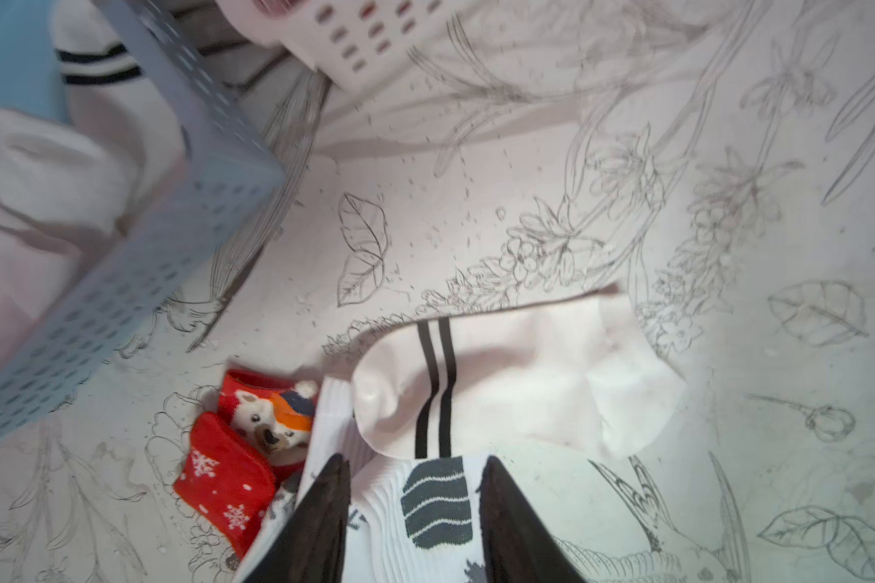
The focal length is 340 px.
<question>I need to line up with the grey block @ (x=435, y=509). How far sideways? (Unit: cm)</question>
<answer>1.2 cm right, roughly.</answer>
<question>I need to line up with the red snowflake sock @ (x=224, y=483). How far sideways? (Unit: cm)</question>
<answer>12.3 cm left, roughly.</answer>
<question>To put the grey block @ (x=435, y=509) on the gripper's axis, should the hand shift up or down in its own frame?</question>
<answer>It's down.</answer>
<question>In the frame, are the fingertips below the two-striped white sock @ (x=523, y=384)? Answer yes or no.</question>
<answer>Yes.</answer>
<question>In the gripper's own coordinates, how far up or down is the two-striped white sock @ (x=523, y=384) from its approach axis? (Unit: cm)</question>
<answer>It's 5.8 cm down.</answer>
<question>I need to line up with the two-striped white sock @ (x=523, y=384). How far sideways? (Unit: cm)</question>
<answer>6.6 cm right, roughly.</answer>
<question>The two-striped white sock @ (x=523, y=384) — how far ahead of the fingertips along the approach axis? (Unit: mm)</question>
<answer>About 96 mm along the axis.</answer>
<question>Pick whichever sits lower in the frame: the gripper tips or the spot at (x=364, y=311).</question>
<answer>The gripper tips are lower in the frame.</answer>
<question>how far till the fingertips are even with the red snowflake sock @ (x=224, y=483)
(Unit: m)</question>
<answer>That'd be 0.078 m.</answer>
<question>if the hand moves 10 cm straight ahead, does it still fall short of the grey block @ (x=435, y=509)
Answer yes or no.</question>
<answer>no</answer>
